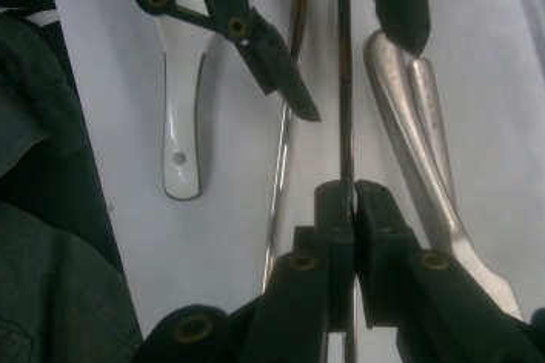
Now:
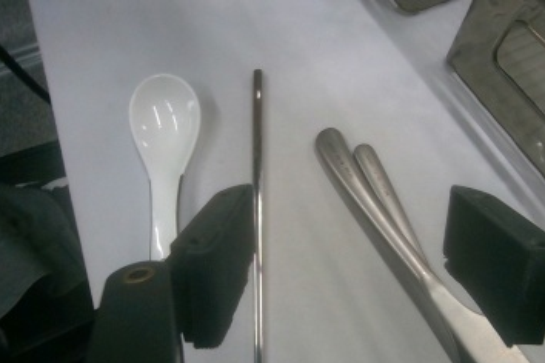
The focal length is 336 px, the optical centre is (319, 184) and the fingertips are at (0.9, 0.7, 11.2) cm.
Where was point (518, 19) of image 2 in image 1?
out of view
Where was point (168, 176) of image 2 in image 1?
[186, 54]
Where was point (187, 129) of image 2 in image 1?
out of view
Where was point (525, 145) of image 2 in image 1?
out of view
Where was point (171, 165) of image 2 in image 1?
[191, 41]
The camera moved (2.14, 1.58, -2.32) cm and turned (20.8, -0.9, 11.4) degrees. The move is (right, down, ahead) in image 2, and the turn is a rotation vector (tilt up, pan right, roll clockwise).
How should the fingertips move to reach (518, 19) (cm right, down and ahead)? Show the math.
Same point in image 1: out of view, so can't triangulate
Estimated depth ≈ 17.3 cm
Right of the camera = (x - centre x) * depth / focal length = (518 - 319) * 17.3 / 336 = 10.2 cm
Down from the camera = (y - centre y) * depth / focal length = (19 - 184) * 17.3 / 336 = -8.5 cm
From the fingertips = (right, down, depth) - fingertips = (10.2, -8.5, 17.3) - (0.9, 0.7, 11.2) = (9.3, -9.2, 6.1) cm
Is that point where the fingertips would close? no
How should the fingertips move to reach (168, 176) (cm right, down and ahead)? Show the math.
Same point in image 1: (186, 54)
Lens distortion: small
With the camera's turn undone = (186, 54) rotated by (-20.8, 0.9, -11.4) degrees = (189, 208)
Shift in y = 208 - 176 = 32 px
Pixels from centre = 208 - 184 = 24 px
Depth = (focal length * move down - pixels from centre * move ahead) / shift = (336 * 1.58 - 24 * (-2.32)) / 32 = (530.88 - (-55.68)) / 32 = 586.56 / 32 = 18.3 cm
Right of the camera = (x - centre x) * depth / focal length = (168 - 319) * 18.3 / 336 = -8.2 cm
Down from the camera = (y - centre y) * depth / focal length = (176 - 184) * 18.3 / 336 = -0.4 cm
From the fingertips = (right, down, depth) - fingertips = (-8.2, -0.4, 18.3) - (0.9, 0.7, 11.2) = (-9.1, -1.1, 7.1) cm
Is that point where the fingertips would close? no
